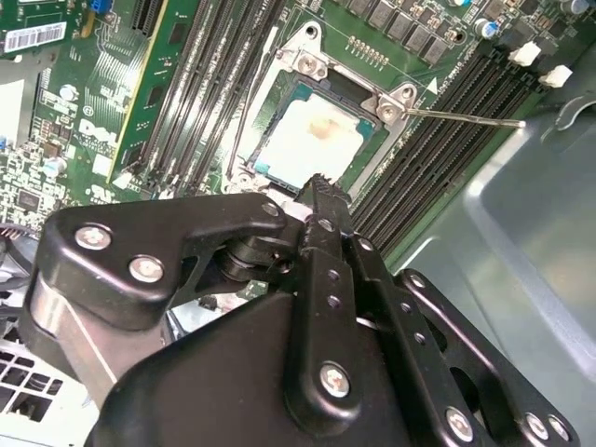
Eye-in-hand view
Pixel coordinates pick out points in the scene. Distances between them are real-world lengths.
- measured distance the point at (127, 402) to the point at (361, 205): 18.2 cm
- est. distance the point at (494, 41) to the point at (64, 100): 21.1 cm
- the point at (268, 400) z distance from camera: 6.0 cm
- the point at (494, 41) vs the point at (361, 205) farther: the point at (361, 205)
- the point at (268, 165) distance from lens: 19.9 cm
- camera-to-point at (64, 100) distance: 18.6 cm
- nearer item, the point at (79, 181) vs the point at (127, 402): the point at (127, 402)
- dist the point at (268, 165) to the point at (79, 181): 11.1 cm
